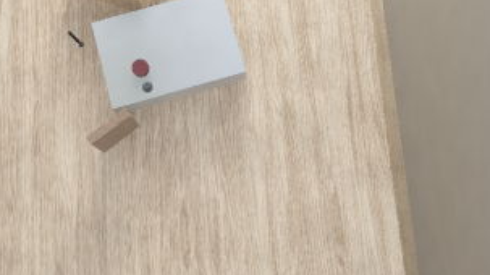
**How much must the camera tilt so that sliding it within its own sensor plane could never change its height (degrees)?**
9

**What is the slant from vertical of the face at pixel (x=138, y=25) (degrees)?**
90

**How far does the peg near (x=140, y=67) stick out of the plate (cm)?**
1.1

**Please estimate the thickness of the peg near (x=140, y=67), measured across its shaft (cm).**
2.7

